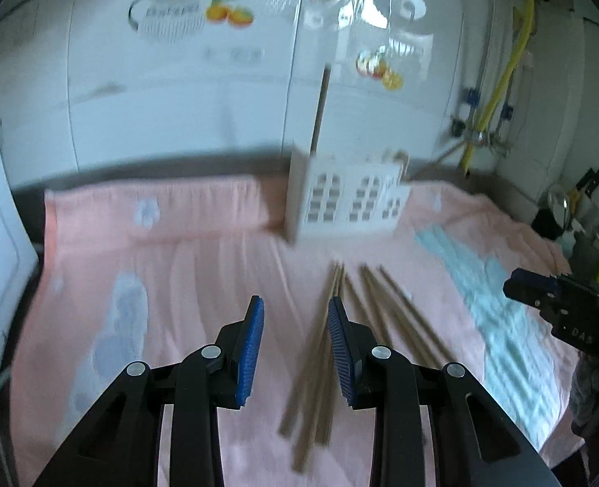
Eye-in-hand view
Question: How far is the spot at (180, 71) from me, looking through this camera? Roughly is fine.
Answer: 10 inches.

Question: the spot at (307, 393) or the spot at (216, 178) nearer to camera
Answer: The spot at (307, 393).

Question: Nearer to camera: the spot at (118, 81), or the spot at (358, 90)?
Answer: The spot at (118, 81).

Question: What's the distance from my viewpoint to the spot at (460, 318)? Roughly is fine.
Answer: 12 inches.

